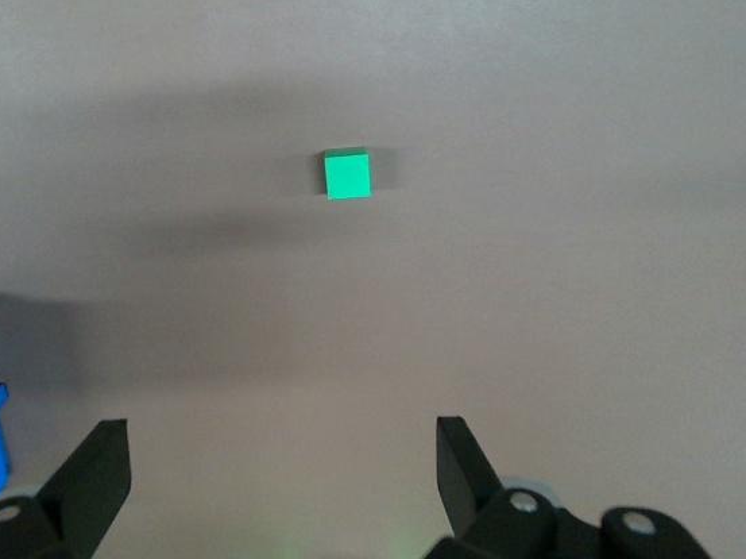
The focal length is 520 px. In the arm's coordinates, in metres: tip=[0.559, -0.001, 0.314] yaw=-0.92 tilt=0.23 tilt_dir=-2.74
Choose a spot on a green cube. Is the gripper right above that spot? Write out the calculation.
Green cube: at (348, 177)
Where the gripper would land: (321, 184)
Gap right in the image ~ 0.024 m
Gap up in the image ~ 0.013 m
Image right, in the arm's axes = (cos(yaw), sin(yaw)) = (cos(-0.92), sin(-0.92)) = (0.606, -0.796)
Image up, in the arm's axes = (-sin(yaw), cos(yaw)) = (0.796, 0.606)
Move = gap right * image right + gap up * image up = 0.024 * (0.606, -0.796) + 0.013 * (0.796, 0.606) = (0.025, -0.011) m
New position = tip + move = (0.559, -0.001) + (0.025, -0.011) = (0.584, -0.012) m
Length of the move = sqrt(0.025**2 + (-0.011)**2) = 0.027 m
Lined up (within 0.02 m)? 0.027 >= 0.02, so no
